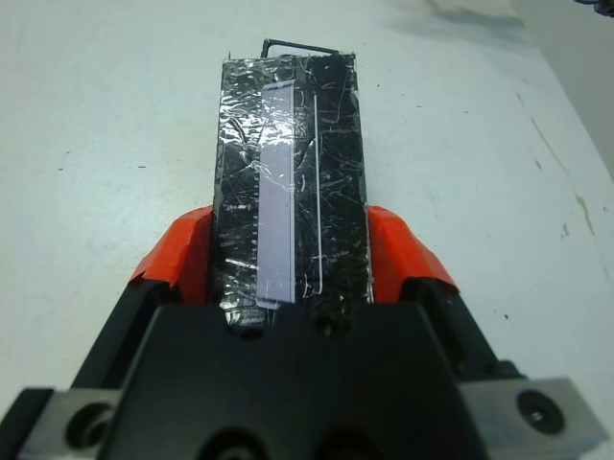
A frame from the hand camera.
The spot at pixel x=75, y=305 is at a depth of 4.5 inches.
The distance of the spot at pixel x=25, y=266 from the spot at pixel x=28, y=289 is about 0.4 inches.
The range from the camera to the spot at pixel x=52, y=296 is 4.6 inches.
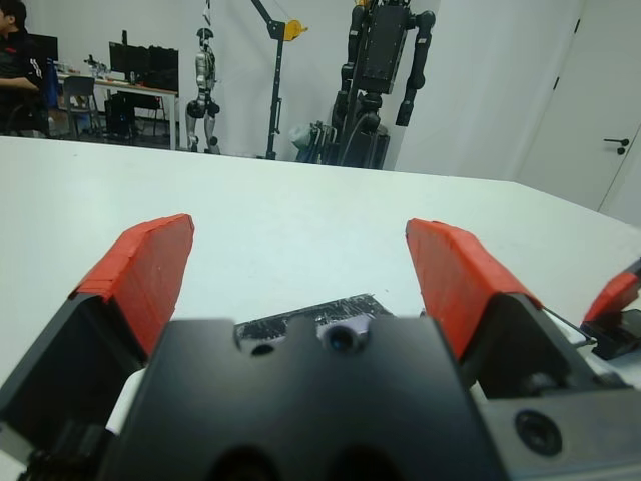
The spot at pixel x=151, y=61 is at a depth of 106.0 inches.
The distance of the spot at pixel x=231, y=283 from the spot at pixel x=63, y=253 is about 5.3 inches.
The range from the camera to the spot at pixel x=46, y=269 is 8.4 inches.
